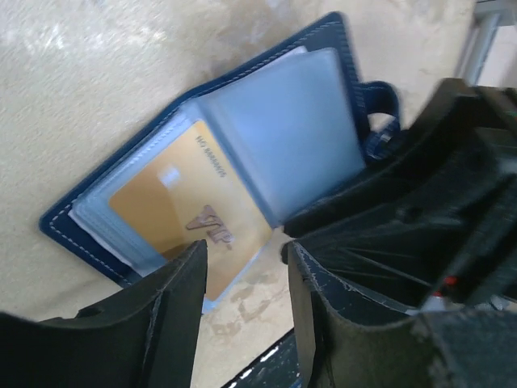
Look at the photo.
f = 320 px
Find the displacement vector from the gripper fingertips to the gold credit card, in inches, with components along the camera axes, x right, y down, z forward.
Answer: (-1.1, -0.9, 0.0)
